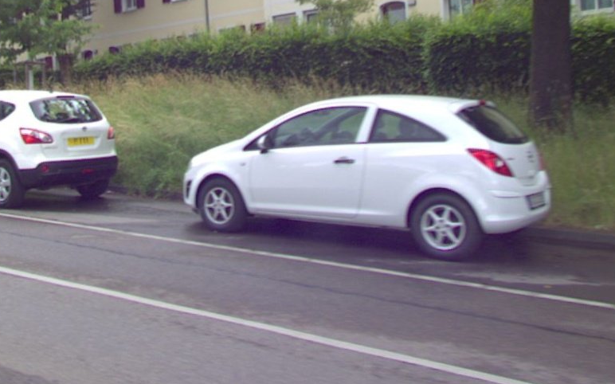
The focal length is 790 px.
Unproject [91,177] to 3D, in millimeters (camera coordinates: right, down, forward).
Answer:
(-2970, -174, 10722)

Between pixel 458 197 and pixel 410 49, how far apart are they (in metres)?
16.4

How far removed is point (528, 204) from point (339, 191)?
170 centimetres

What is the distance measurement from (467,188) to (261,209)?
7.14 feet

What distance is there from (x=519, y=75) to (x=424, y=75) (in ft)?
17.2

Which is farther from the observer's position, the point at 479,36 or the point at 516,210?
the point at 479,36

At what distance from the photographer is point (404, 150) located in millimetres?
7640

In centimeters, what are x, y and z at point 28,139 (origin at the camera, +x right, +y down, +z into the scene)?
(-366, -63, 1004)

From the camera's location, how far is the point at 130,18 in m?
36.9

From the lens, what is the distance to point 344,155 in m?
7.93

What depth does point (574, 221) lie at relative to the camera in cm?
899

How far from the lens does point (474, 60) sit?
19.5 metres

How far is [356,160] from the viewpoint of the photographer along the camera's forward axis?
25.7 feet

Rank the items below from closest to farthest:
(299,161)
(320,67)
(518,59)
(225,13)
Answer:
1. (299,161)
2. (518,59)
3. (320,67)
4. (225,13)

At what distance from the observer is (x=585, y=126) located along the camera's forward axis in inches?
487

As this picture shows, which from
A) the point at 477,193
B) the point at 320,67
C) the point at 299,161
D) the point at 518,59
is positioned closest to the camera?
the point at 477,193

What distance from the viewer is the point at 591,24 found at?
24231 mm

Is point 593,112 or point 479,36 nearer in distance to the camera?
point 593,112

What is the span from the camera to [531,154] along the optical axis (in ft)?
25.4

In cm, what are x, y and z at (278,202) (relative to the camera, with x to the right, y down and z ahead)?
(-32, 10, 834)

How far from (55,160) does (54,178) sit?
0.76ft

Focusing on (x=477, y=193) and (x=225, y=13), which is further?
(x=225, y=13)

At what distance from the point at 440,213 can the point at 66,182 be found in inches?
207
